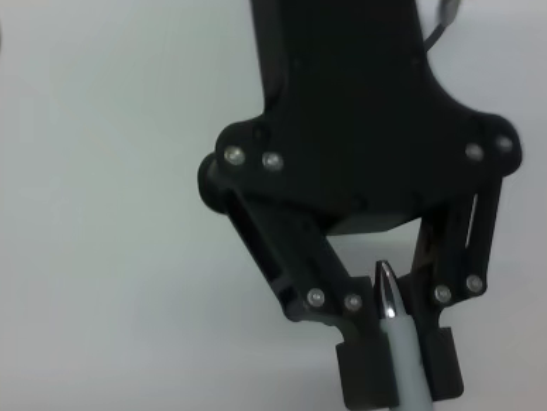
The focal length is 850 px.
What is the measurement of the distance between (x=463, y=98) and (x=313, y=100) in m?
0.185

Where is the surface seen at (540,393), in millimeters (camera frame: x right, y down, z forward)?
(88, 62, 292)

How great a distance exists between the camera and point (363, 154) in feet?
0.612

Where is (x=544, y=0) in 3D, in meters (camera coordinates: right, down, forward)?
(0.123, -0.093, 0.393)

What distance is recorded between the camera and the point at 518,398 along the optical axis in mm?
291

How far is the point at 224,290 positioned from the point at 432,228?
5.13 inches

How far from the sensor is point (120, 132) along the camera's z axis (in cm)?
34.8

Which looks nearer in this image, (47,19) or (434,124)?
(434,124)

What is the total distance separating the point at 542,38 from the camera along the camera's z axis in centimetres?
38.0

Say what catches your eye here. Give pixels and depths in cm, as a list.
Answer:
- pen barrel (408, 393): 17.5 cm

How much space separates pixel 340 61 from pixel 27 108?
0.196 m

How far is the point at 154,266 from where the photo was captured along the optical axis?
1.033ft

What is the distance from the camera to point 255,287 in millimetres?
311

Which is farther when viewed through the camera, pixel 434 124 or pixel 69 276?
pixel 69 276

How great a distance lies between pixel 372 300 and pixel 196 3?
244mm

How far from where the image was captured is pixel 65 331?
0.300 metres

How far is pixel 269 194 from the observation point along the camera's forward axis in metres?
0.179

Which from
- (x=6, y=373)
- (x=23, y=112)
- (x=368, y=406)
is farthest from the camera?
(x=23, y=112)
